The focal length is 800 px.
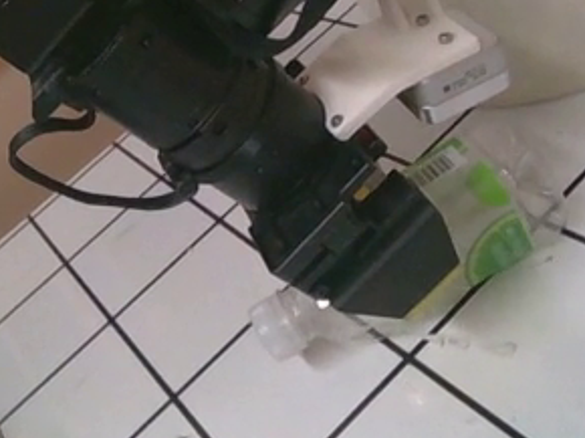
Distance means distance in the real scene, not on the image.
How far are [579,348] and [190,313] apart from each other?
0.772ft

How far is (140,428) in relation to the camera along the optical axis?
1.486 feet

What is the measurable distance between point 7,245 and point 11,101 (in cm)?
14.1

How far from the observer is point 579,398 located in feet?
1.14

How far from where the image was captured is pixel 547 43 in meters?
0.44

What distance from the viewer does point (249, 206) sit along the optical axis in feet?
1.10

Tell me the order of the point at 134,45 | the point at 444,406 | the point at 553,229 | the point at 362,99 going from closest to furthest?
1. the point at 134,45
2. the point at 362,99
3. the point at 444,406
4. the point at 553,229

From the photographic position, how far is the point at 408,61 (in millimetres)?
314

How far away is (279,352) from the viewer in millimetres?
418

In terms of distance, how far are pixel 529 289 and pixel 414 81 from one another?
0.14 metres

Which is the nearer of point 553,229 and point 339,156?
point 339,156

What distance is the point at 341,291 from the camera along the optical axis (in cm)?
33.3

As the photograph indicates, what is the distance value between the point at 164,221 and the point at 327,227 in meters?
0.30

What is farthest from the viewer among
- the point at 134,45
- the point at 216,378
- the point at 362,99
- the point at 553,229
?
the point at 216,378

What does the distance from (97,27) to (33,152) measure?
0.53 m

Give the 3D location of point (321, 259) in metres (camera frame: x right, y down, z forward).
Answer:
(0.011, 0.016, 0.324)

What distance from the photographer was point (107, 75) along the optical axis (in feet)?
0.86

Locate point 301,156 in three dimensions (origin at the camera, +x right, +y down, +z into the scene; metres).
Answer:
(0.003, -0.025, 0.313)

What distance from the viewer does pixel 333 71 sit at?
322 mm

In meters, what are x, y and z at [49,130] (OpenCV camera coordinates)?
(-0.092, -0.034, 0.294)

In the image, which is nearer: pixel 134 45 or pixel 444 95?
pixel 134 45

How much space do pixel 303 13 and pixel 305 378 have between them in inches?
8.46
